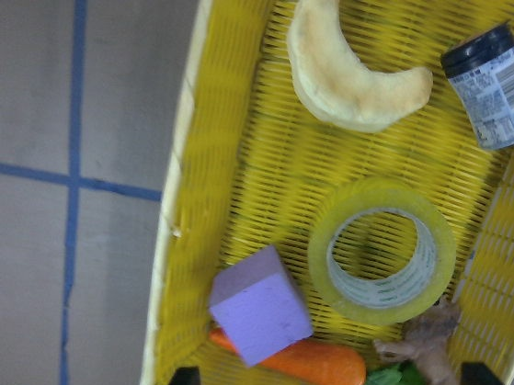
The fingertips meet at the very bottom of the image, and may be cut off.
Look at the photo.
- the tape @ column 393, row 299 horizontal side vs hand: right
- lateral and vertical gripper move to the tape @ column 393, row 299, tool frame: right 2.5 inches / down 0.9 inches
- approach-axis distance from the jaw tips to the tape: 7.1 inches
